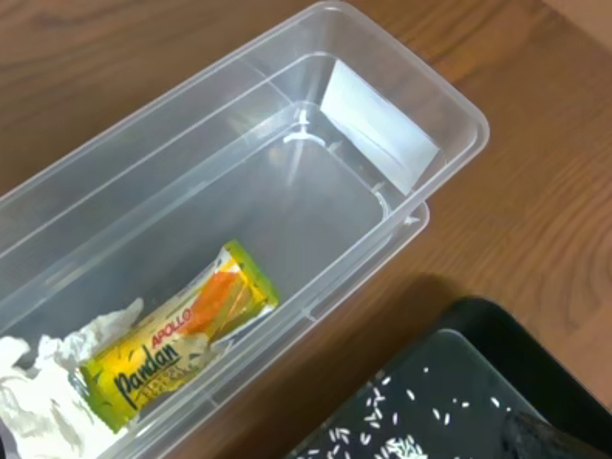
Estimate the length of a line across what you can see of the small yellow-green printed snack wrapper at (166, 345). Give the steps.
Real size ≈ 13.3 cm
Endpoints: (91, 408), (259, 269)
Size in the image = √((259 - 91)² + (408 - 269)²) = 218 px
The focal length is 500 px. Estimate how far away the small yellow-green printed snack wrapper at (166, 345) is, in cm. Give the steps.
Depth = focal length × real size / size in the image = 500 × 13.3 / 218 = 30.5 cm
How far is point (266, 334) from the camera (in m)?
0.265
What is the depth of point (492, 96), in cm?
41.8
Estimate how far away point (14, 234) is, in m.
0.261
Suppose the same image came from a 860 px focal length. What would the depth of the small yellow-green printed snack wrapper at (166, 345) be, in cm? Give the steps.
Depth = focal length × real size / size in the image = 860 × 13.3 / 218 = 52.5 cm
